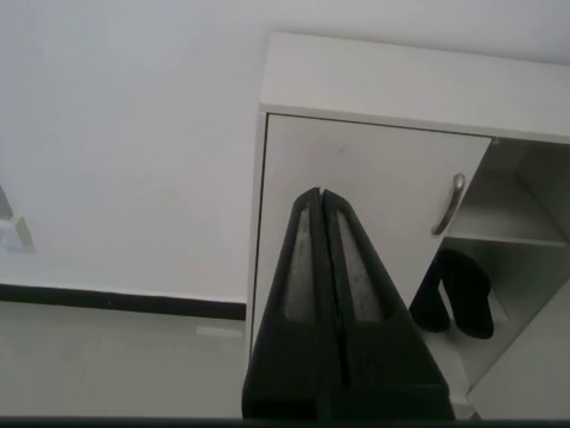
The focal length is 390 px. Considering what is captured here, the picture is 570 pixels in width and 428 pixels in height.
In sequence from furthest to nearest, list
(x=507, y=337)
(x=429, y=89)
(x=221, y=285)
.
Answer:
(x=221, y=285), (x=507, y=337), (x=429, y=89)

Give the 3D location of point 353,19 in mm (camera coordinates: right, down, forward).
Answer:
(96, -275, 552)

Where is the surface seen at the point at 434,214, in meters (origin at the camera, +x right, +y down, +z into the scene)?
(0.167, 0.001, 0.436)

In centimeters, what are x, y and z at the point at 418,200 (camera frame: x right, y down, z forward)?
(14.5, -1.5, 42.2)

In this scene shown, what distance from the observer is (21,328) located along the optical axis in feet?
2.97

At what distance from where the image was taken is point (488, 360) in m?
0.71

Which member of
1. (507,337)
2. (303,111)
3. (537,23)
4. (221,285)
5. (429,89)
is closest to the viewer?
(303,111)

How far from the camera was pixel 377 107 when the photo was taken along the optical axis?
1.210 ft

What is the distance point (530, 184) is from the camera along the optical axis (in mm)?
657

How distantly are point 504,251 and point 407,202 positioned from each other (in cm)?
39.6

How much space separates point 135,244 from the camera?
82.7cm

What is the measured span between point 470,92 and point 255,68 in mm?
311

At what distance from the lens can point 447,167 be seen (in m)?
0.40

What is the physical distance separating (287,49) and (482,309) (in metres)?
0.54

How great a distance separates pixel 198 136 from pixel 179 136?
3.3 centimetres

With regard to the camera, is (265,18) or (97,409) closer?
(265,18)

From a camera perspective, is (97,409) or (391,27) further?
(97,409)

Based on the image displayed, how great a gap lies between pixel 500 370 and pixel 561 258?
23.1 cm

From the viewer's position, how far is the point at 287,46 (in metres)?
0.49

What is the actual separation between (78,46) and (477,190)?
0.66 m

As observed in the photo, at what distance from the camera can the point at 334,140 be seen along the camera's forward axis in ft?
1.22

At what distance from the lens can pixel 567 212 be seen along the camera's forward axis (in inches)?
22.26

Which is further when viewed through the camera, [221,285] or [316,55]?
[221,285]
